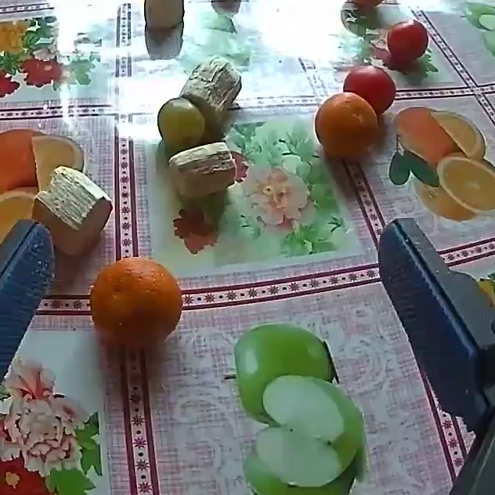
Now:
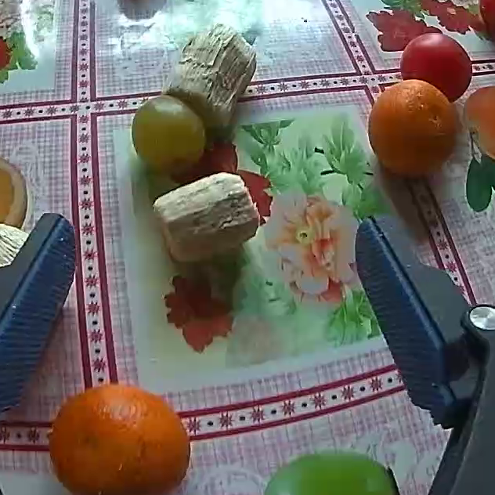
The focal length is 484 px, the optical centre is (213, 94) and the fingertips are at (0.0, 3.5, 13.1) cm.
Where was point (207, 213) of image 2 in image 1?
[203, 161]
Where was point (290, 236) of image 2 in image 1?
[259, 189]
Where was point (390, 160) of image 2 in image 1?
[329, 147]
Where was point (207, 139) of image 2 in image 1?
[205, 127]
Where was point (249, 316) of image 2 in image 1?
[229, 235]
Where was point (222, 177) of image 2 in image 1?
[214, 144]
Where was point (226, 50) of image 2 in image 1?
[221, 72]
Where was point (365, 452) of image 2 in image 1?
[306, 328]
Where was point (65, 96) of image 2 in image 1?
[110, 102]
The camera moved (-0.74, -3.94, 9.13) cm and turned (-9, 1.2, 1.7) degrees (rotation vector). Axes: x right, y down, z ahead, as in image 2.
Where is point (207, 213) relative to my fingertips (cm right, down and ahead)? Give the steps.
In image 1: (203, 161)
Lens distortion: small
Without the rotation = (203, 161) rotated by (9, -1.2, -1.7) degrees = (194, 85)
Disparity in y = 85 - 213 = -128 px
Pixels from centre = 85 - 94 = -9 px
Depth = (focal length × move down - pixels from centre × move ahead) / disparity = (484 × (-3.94) - (-9) × 9.13) / (-128) = (-1906.96 - (-82.17)) / (-128) = -1824.79 / (-128) = 14.3 cm
Right of the camera = (x - centre x) × depth / focal length = (207 - 213) × 14.3 / 484 = -0.2 cm
Down from the camera = (y - centre y) × depth / focal length = (213 - 94) × 14.3 / 484 = 3.5 cm
Offset = (right, down, depth) - fingertips = (-0.2, 3.5, 14.3) - (0.0, 3.5, 13.1) = (-0.2, 0.0, 1.2) cm
Between the fingers? maybe
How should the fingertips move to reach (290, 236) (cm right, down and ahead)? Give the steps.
In image 1: (259, 189)
Lens distortion: small
Without the rotation = (259, 189) rotated by (9, -1.2, -1.7) degrees = (250, 110)
Disparity in y = 110 - 236 = -126 px
Pixels from centre = 110 - 94 = 16 px
Depth = (focal length × move down - pixels from centre × move ahead) / disparity = (484 × (-3.94) - 16 × 9.13) / (-126) = (-1906.96 - 146.08) / (-126) = -2053.04 / (-126) = 16.3 cm
Right of the camera ≈ 2.7 cm
Down from the camera ≈ 5.0 cm
Offset = (right, down, depth) - fingertips = (2.7, 5.0, 16.3) - (0.0, 3.5, 13.1) = (2.7, 1.5, 3.2) cm
Between the fingers? no
